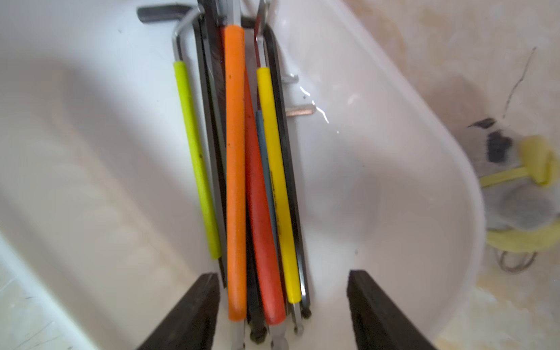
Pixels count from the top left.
Checking: how far is pixel (107, 92) from my camera right now, in centimetres? Digits only.

14.9

What's the distance from my viewpoint to pixel (443, 91), in centimetres? Digits only.

17.9

For this image, determine the depth of pixel (290, 234). Report lengths in centimetres. Digits only.

14.9

